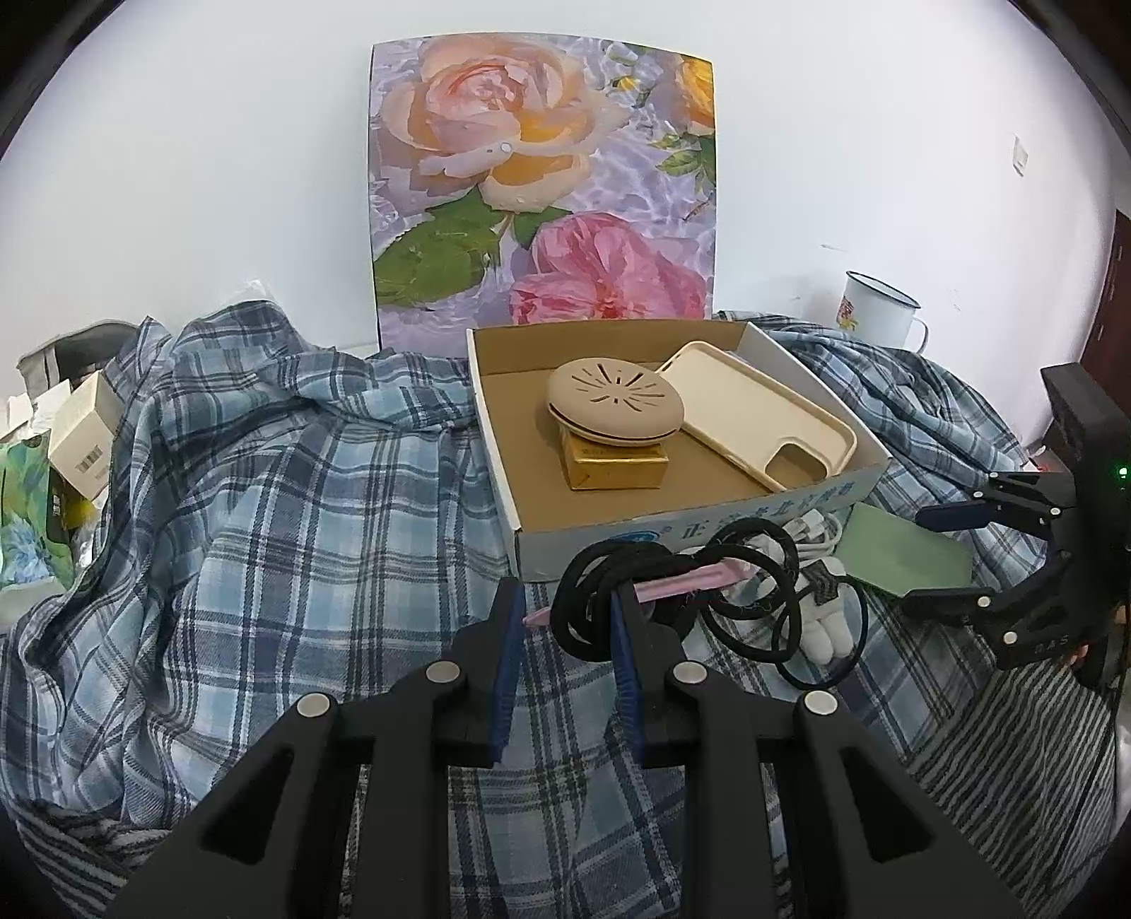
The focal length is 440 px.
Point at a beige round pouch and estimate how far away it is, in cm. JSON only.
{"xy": [606, 400], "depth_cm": 23.7}
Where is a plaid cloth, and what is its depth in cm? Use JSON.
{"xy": [300, 528], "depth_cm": 19.0}
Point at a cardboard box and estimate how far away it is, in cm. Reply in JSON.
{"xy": [528, 352], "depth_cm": 30.6}
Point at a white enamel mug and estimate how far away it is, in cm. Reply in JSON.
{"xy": [877, 314], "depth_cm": 37.8}
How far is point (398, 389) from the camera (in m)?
0.264
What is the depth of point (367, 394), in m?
0.255
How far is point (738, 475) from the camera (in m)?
0.254
